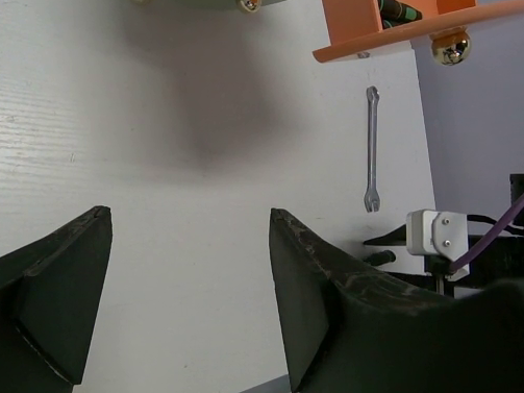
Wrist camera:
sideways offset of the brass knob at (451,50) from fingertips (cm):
16 right
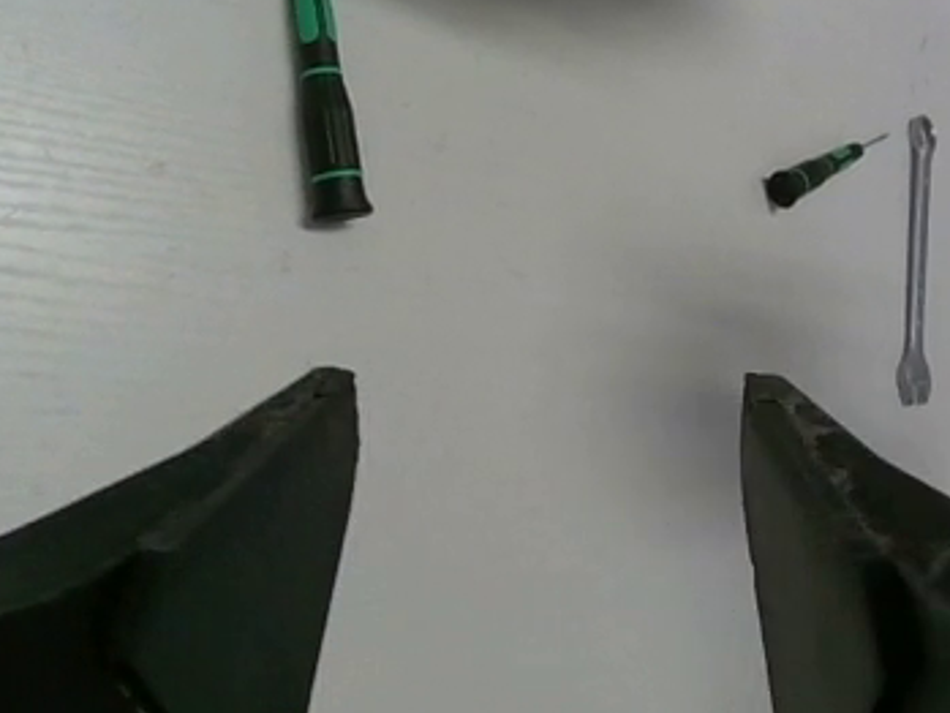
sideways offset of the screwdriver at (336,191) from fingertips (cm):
8 left
